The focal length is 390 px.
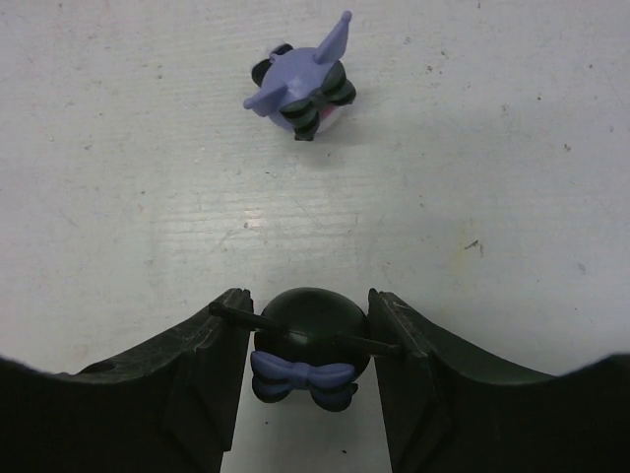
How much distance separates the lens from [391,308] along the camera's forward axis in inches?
4.69

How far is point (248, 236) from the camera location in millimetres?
179

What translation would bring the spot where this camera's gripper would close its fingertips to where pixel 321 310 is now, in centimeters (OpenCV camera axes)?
(0.6, 0.5, -2.6)

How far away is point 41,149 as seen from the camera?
193mm

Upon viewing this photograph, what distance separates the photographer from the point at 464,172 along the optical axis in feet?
0.57

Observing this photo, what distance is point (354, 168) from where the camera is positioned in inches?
7.04

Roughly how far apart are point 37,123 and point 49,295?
87 mm

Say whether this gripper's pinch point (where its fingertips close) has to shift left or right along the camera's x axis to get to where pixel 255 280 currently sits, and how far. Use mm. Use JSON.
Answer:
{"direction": "left", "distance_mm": 23}

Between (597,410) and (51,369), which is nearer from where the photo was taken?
(597,410)

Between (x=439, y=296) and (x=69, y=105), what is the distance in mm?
203

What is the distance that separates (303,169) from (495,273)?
0.318 feet

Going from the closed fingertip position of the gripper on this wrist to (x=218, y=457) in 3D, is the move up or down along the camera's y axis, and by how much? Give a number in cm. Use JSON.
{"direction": "down", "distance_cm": 4.2}

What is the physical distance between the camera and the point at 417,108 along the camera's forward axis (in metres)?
0.18

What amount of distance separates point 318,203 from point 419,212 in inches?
1.80

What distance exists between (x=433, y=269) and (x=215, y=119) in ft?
0.41

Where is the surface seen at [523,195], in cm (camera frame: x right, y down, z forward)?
(9.3, -1.8, 17.1)

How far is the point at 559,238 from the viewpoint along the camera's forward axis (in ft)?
0.55

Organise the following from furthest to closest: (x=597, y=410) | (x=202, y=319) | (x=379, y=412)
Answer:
1. (x=379, y=412)
2. (x=202, y=319)
3. (x=597, y=410)

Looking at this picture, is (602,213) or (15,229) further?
(15,229)

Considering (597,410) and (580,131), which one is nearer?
(597,410)

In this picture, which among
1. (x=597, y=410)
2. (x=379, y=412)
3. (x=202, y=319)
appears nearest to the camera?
(x=597, y=410)

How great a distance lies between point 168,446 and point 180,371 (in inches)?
0.52

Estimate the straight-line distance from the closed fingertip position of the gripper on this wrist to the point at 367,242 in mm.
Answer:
40

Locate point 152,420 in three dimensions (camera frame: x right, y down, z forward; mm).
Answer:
(-26, 30, 63)

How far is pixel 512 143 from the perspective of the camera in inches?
6.86

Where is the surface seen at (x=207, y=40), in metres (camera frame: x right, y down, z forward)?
(-0.053, -0.098, 0.193)

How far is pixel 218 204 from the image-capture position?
0.18 meters
